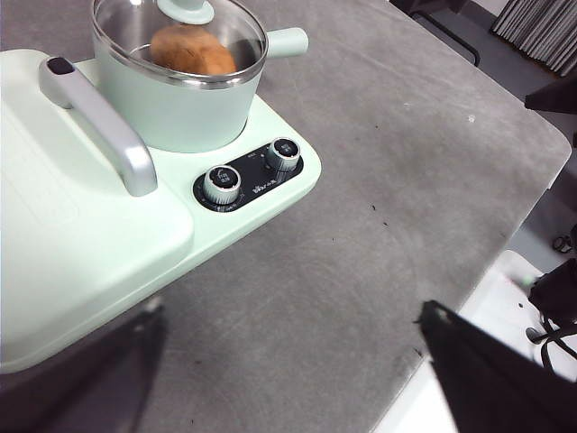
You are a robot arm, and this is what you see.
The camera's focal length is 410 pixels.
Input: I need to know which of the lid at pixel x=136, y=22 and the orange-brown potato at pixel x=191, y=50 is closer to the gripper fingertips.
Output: The orange-brown potato is the closer one.
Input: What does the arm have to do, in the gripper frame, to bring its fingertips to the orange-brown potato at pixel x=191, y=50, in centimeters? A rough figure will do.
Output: The gripper should go 9 cm left, 8 cm up and 29 cm forward.
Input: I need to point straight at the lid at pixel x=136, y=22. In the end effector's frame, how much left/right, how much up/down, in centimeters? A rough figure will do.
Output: To line the gripper up with the lid at pixel x=136, y=22 in its own frame, it should move 15 cm left and 11 cm up.
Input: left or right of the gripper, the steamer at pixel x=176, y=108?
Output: Left, that's it.
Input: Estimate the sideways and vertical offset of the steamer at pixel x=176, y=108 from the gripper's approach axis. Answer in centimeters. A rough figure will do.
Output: The sideways and vertical offset from the gripper's axis to the steamer at pixel x=176, y=108 is 11 cm left and 3 cm up.
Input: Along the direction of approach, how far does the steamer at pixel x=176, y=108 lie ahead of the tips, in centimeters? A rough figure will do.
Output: Roughly 26 cm ahead of the tips.
